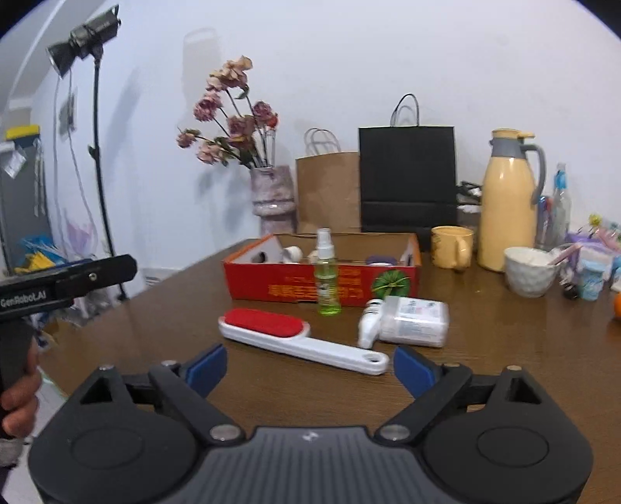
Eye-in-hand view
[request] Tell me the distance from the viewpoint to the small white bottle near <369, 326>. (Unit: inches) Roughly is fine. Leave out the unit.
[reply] 14
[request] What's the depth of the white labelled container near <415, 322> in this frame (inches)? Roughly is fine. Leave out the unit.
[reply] 13
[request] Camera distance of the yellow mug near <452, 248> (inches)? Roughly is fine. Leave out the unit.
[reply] 22
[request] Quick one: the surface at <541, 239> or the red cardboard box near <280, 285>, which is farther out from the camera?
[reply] surface at <541, 239>
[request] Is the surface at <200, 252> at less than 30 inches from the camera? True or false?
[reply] false
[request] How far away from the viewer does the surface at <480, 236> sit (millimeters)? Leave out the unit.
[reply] 574
